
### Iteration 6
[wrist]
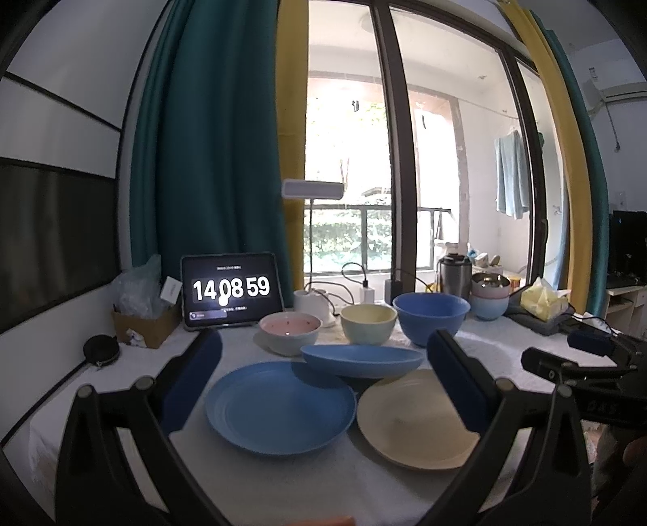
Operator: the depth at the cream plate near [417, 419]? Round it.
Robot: Close to 10 inches.

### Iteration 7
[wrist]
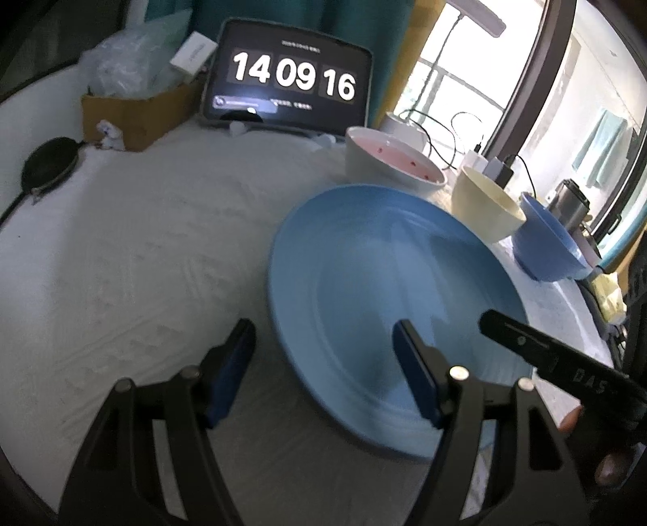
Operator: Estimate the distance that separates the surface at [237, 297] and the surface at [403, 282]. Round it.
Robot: Roughly 4 inches in a straight line.

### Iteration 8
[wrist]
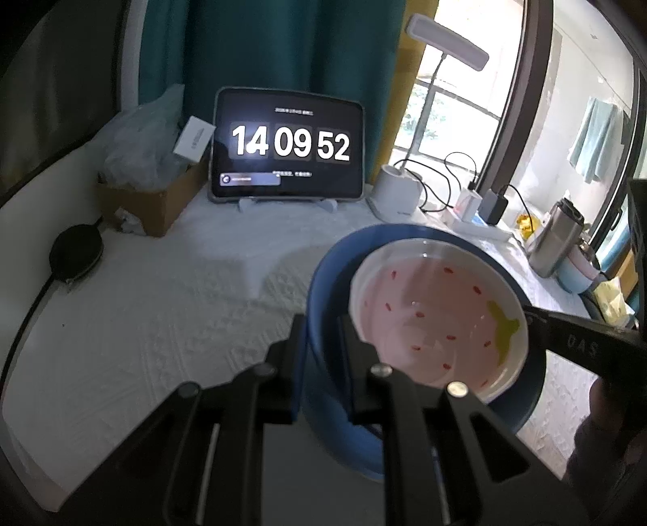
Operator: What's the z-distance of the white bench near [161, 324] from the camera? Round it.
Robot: Around 7 inches.
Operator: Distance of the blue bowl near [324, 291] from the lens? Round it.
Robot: Its depth is about 5 inches.

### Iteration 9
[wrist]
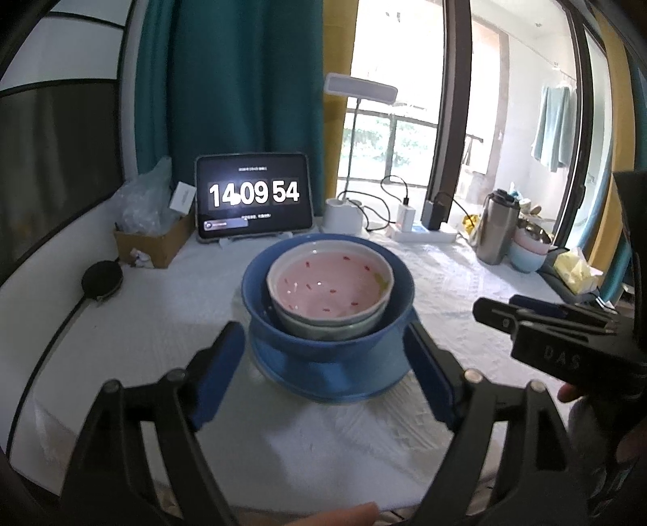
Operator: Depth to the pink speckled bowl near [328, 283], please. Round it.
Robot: Somewhere near 11 inches.
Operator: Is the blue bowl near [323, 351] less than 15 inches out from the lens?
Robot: Yes.
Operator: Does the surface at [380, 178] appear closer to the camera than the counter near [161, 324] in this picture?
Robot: No.
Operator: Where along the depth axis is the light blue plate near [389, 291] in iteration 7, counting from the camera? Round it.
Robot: Depth: 6 inches.
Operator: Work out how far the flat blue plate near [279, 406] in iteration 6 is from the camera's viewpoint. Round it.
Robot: The camera is 12 inches from the flat blue plate near [279, 406] in iteration 6.
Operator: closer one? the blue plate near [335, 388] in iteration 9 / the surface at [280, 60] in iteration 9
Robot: The blue plate near [335, 388] in iteration 9.
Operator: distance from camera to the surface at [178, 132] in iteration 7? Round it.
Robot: 10 inches.
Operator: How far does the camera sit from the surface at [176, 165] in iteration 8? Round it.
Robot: It's roughly 10 inches from the lens.
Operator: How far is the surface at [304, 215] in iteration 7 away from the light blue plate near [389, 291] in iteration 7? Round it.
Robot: Around 3 inches, point to point.
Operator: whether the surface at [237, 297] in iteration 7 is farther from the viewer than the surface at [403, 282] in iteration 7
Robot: No.
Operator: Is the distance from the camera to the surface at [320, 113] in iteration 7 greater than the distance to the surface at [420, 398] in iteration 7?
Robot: Yes.
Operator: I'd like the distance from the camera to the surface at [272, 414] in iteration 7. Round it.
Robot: It's 4 inches away.
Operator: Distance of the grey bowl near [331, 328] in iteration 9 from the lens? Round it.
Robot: Close to 8 inches.
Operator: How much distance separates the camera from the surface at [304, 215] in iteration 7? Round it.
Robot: The surface at [304, 215] in iteration 7 sits about 6 inches away.
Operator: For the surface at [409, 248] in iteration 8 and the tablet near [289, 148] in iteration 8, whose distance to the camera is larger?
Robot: That would be the tablet near [289, 148] in iteration 8.
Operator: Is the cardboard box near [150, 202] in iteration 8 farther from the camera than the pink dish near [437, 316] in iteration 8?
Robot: Yes.
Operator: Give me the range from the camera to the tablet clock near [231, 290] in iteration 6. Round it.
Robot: It's about 22 inches away.
